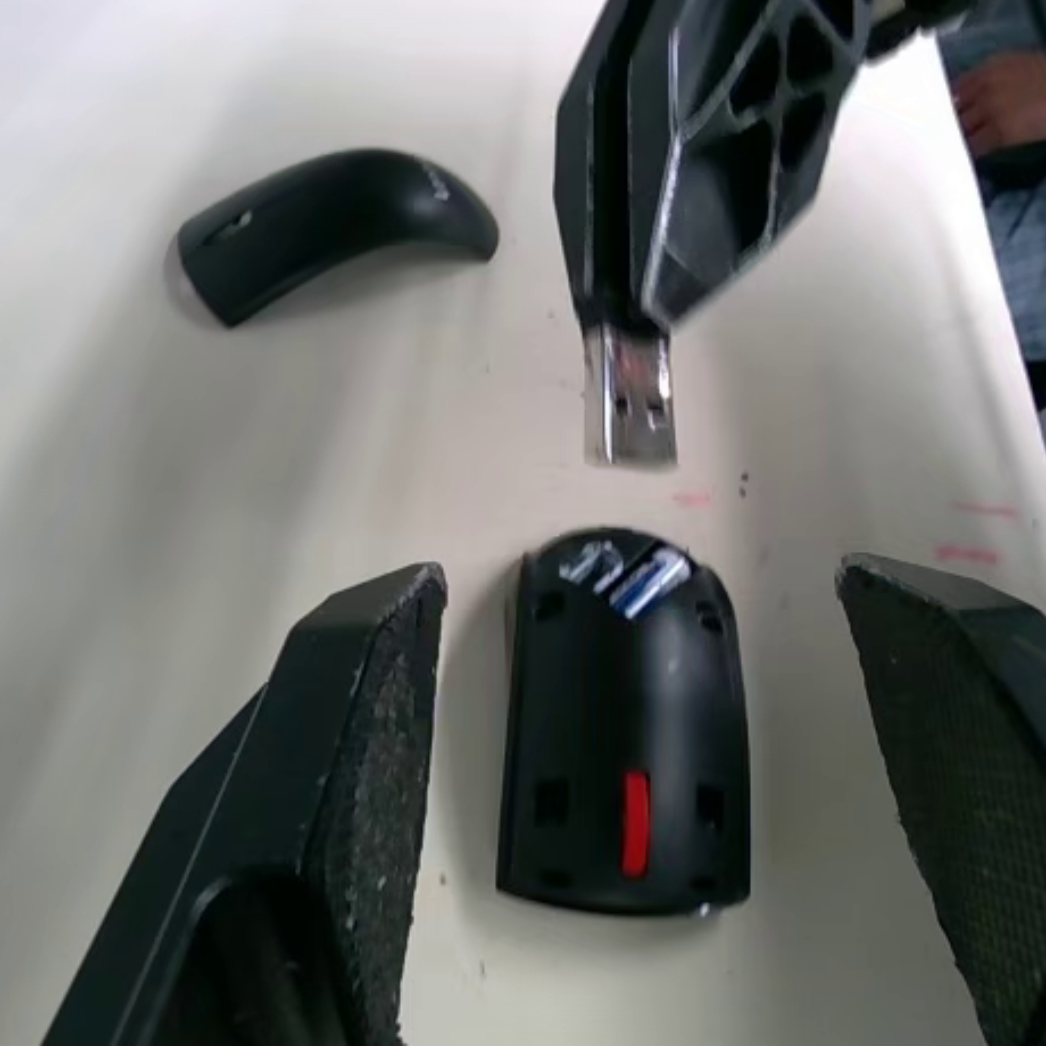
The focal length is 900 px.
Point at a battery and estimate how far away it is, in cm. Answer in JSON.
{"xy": [646, 585], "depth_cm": 22.5}
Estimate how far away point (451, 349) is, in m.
0.300
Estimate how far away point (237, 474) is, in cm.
26.2
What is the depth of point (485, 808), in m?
0.212
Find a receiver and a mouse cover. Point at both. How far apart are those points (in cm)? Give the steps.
Receiver: pixel (628, 394), depth ≈ 9.2 cm
Mouse cover: pixel (337, 228), depth ≈ 29.9 cm
Offset across the image ≈ 11.3 cm
Depth offset = 29.9 - 9.2 = 20.7 cm
Total distance = sqrt(offset across the image^2 + depth offset^2) = sqrt(11.3^2 + 20.7^2) = 23.6 cm
